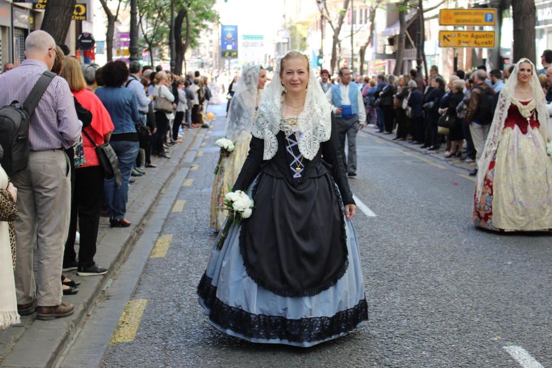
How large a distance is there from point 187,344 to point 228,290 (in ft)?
1.74

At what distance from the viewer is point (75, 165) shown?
607 cm

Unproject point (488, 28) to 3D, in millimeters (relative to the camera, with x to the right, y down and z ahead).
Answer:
(9231, -6770, 35000)

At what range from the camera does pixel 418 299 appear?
623cm

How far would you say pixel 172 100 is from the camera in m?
16.3

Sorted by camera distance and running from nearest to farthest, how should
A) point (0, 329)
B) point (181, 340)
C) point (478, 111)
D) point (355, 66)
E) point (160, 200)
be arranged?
1. point (0, 329)
2. point (181, 340)
3. point (160, 200)
4. point (478, 111)
5. point (355, 66)

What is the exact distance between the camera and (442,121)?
1736 centimetres

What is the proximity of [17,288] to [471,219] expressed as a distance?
6.08m

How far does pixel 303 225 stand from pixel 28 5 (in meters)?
21.0

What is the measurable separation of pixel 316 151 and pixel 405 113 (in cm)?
1818

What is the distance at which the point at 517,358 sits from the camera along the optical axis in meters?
4.90

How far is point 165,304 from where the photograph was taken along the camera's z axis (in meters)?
6.18

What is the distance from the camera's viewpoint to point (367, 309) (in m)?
5.21

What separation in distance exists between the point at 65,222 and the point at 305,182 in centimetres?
168

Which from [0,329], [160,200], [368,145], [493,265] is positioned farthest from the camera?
[368,145]

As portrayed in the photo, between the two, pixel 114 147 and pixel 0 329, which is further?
pixel 114 147

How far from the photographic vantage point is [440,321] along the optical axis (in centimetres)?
565

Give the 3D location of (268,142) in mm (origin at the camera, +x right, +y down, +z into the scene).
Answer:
(-48, -269, 5223)

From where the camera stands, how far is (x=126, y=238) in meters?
8.30

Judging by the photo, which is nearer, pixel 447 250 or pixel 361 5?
pixel 447 250

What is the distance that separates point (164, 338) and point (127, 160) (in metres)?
4.05

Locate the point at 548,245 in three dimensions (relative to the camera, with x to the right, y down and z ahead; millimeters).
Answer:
(2833, 636, 8352)

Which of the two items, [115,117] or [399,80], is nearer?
[115,117]
